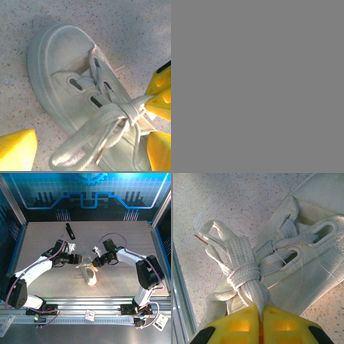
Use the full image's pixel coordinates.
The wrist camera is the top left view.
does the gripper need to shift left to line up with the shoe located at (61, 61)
yes
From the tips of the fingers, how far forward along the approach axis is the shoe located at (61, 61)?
Approximately 0.097 m.
